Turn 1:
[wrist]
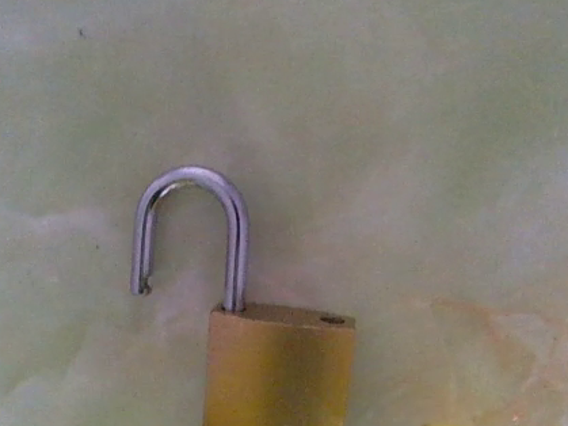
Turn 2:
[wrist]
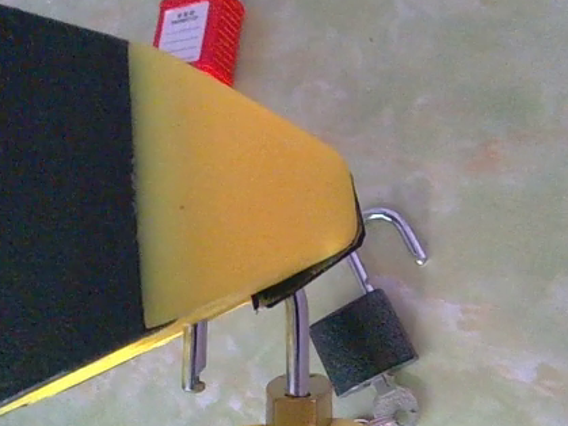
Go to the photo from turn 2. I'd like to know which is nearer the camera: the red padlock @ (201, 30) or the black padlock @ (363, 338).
black padlock
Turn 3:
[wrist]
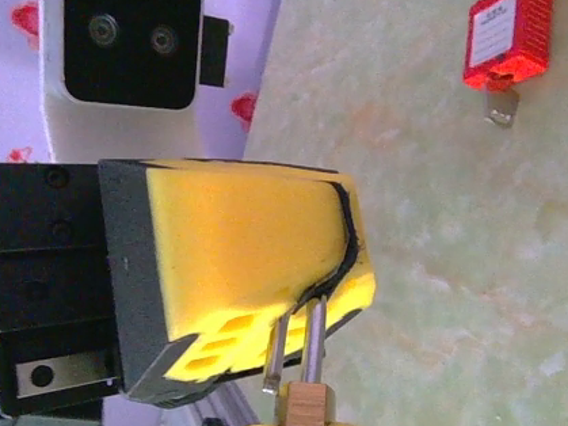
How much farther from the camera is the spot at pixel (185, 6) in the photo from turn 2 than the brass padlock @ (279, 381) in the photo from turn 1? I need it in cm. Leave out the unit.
17.2
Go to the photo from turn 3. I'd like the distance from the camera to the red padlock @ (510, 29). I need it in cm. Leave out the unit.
26.1
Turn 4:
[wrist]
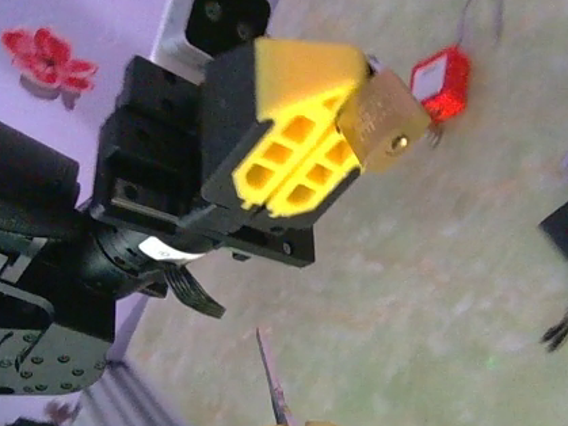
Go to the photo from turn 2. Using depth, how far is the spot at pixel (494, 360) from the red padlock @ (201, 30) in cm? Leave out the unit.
18.7
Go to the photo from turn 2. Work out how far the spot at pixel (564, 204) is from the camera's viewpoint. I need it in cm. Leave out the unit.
17.4
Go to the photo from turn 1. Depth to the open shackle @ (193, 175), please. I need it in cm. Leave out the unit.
9.4
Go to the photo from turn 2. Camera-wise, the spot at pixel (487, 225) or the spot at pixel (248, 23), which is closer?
spot at pixel (487, 225)
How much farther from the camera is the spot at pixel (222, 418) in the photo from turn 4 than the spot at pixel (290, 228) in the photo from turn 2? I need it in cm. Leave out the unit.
36.7
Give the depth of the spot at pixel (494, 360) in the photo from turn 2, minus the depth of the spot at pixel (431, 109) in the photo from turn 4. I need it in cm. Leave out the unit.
-19.8
